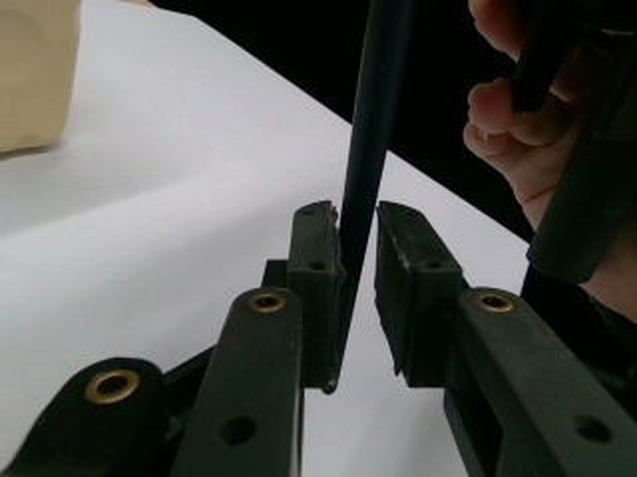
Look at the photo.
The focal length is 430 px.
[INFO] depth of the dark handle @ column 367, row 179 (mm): 96
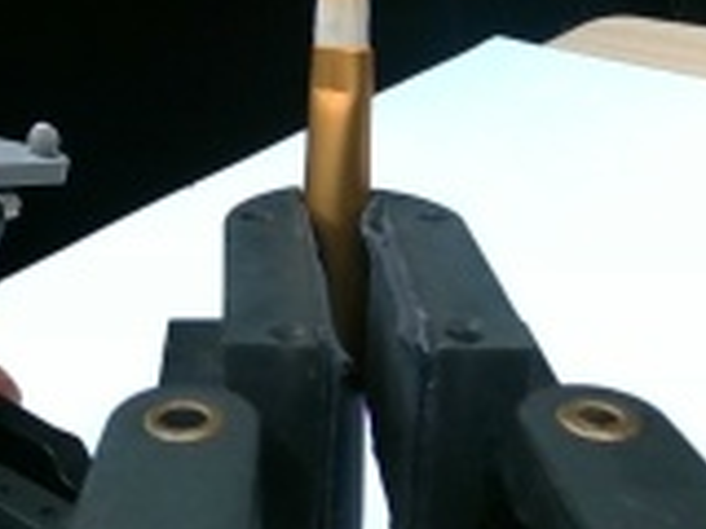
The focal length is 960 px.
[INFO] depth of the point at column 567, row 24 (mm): 1586
